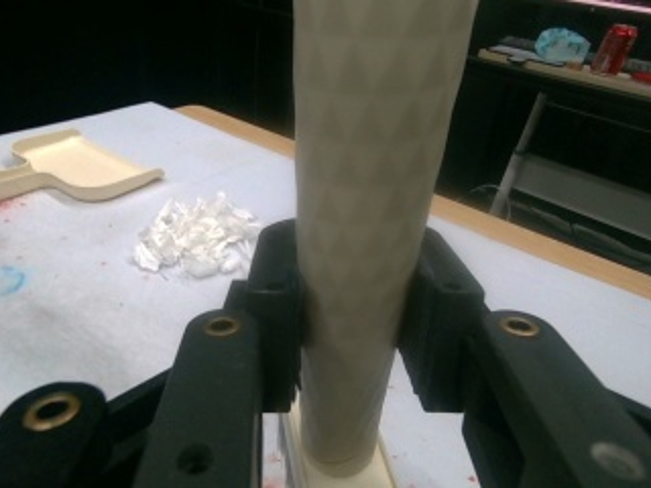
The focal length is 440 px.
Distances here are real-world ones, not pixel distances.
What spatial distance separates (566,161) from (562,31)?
20.69 inches

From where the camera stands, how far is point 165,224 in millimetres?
446

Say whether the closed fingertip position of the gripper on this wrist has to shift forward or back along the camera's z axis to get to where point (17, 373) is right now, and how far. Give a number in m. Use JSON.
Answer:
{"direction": "forward", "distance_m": 0.169}

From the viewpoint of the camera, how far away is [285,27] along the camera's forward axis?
1570 millimetres

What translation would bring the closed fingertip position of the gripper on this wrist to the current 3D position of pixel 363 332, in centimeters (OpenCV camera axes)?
(0.2, 1.1, -2.6)

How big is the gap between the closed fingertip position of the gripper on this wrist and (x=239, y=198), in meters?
0.42

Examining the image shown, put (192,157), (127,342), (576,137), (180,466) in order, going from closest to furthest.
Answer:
1. (180,466)
2. (127,342)
3. (192,157)
4. (576,137)

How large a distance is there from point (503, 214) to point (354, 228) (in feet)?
5.85

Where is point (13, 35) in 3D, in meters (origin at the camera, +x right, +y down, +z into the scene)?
(-0.815, -0.545, 1.116)

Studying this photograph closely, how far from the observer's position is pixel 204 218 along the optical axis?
45.4 cm

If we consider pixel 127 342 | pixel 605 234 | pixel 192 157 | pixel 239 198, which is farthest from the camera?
pixel 605 234

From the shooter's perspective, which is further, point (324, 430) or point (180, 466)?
point (324, 430)

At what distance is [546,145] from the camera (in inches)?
62.61

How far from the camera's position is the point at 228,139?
0.66 metres

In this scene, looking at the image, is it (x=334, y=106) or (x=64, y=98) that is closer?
(x=334, y=106)

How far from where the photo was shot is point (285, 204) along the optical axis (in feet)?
1.69

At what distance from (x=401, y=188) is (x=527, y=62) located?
4.205ft

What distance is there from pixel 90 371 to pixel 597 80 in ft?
3.95

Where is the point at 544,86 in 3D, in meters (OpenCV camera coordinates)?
(0.524, -0.379, 1.072)

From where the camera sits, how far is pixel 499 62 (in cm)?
112.7

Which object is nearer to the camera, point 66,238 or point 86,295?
point 86,295

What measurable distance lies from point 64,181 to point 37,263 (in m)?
0.13

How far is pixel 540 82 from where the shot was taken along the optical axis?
1073 millimetres

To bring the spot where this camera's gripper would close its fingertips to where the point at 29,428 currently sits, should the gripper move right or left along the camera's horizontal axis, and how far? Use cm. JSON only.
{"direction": "left", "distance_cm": 4.1}

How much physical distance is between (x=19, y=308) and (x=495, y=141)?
1708 mm

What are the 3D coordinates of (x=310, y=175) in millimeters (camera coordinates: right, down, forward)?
(-3, -11, 72)

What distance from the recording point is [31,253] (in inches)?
15.05
